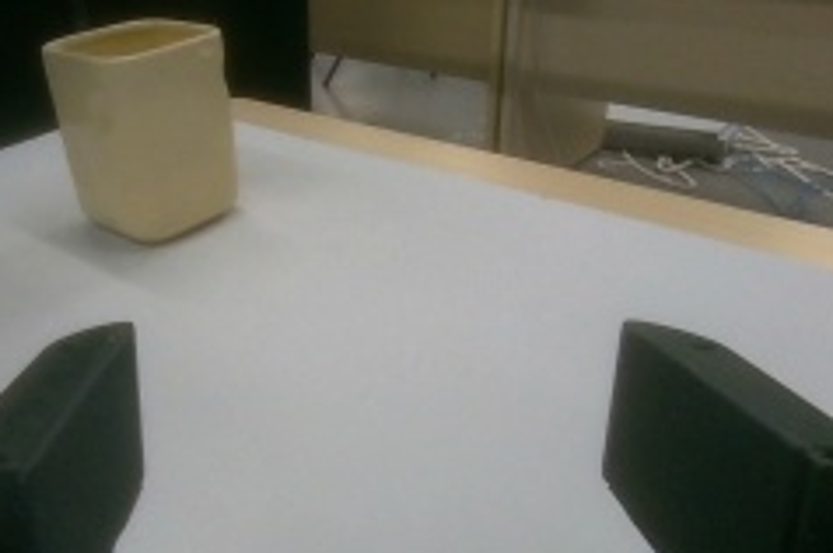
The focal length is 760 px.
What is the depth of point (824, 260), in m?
0.417
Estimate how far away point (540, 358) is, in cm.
32.9
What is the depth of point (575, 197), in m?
0.494
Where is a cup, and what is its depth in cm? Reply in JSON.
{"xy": [134, 71], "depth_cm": 38.7}
